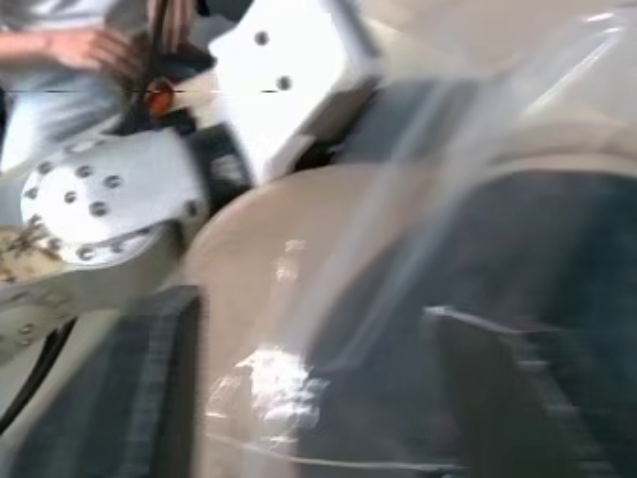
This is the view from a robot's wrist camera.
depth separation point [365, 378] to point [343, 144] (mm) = 46
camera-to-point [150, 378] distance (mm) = 85
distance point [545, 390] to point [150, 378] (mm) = 46
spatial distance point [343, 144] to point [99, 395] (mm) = 193
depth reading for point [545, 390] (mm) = 88
